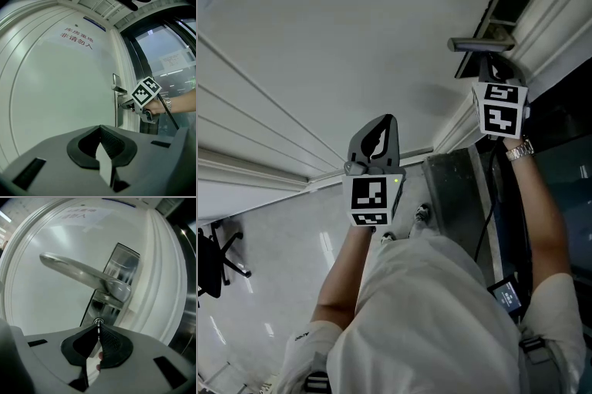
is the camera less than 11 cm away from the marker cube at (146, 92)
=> no
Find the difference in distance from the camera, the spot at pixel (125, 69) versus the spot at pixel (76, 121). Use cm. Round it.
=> roughly 21 cm
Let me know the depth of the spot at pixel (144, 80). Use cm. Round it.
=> roughly 15 cm
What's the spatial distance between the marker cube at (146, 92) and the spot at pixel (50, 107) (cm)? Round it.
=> roughly 29 cm
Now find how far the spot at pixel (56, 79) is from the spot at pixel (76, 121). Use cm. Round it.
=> roughly 16 cm
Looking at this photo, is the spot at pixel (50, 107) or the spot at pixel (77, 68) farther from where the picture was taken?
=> the spot at pixel (77, 68)
